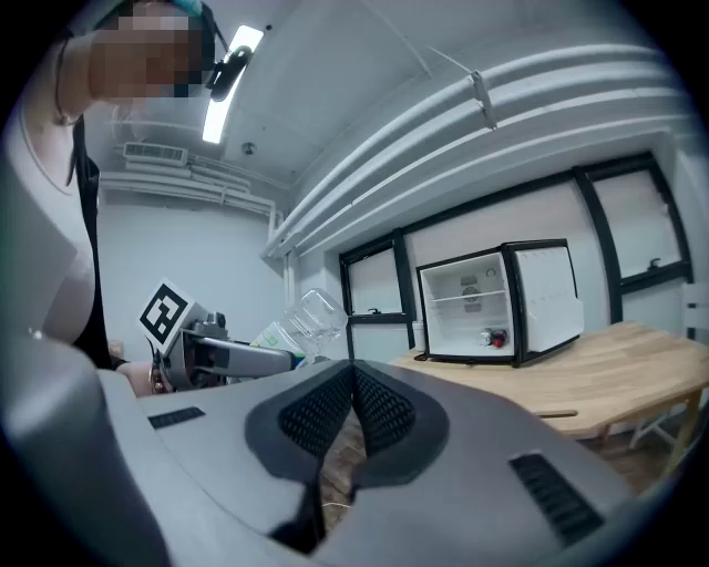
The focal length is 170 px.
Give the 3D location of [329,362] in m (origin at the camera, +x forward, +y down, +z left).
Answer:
(0.100, 0.053, 0.017)

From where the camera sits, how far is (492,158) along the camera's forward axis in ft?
2.58

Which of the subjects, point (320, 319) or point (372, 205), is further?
point (372, 205)

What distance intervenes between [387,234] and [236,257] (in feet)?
6.95

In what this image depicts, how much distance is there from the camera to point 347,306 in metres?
2.16

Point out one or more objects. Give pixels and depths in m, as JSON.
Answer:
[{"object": "small white black-framed fridge", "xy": [500, 298], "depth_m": 0.680}]

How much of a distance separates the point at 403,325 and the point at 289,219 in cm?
159.2

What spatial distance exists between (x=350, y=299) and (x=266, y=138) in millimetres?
2499

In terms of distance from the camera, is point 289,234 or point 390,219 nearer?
point 390,219

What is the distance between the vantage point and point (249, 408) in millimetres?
50

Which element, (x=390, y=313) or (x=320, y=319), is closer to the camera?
(x=320, y=319)

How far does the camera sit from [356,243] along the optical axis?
193.0 centimetres

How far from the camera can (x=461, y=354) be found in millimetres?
643

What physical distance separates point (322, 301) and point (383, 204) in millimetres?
1502

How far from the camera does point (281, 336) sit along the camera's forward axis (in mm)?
165

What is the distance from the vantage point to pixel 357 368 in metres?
0.10

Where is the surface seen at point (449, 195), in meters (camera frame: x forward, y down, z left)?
(1.083, -0.639, -0.701)

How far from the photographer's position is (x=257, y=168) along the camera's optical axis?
2.15 m
